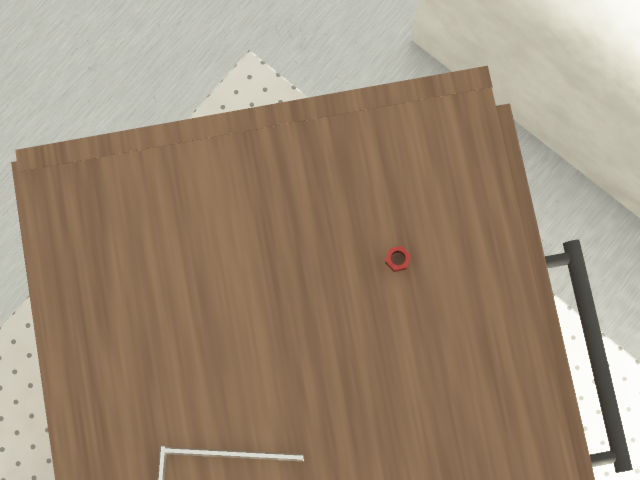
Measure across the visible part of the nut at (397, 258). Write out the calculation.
Real size ≈ 1.5 cm
Endpoints: (394, 271), (401, 246)
Apparent size = sqrt((401 - 394)^2 + (271 - 246)^2) = 26 px
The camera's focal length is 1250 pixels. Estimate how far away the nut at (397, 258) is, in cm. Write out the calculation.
Depth = focal length * real size / apparent size = 1250 * 1.5 / 26 = 72.1 cm
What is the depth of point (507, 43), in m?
1.594
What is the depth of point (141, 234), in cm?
72.0
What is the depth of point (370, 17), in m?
1.836
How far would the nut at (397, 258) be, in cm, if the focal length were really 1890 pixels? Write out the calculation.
Depth = focal length * real size / apparent size = 1890 * 1.5 / 26 = 109.0 cm
